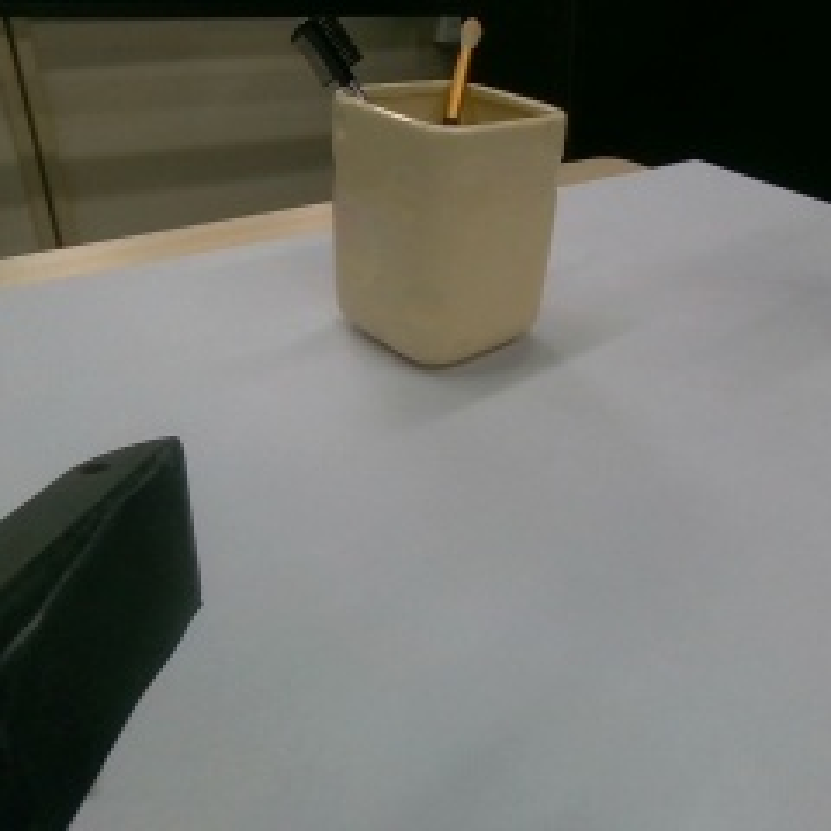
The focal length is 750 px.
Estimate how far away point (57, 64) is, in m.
1.266
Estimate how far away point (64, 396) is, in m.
0.307
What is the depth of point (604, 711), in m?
0.203
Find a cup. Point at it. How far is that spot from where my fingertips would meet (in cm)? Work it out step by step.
Where the fingertips would meet: at (540, 459), depth ≈ 11.2 cm
Cup: at (441, 185), depth ≈ 29.4 cm
Forward = object depth - fingertip depth = 29.4 - 11.2 = 18.2 cm
Right of the fingertips ≈ -2.1 cm
Down from the fingertips ≈ -9.7 cm
Total distance = sqrt(forward^2 + right^2 + down^2) = sqrt(18.2^2 + (-2.1)^2 + (-9.7)^2) = 20.7 cm
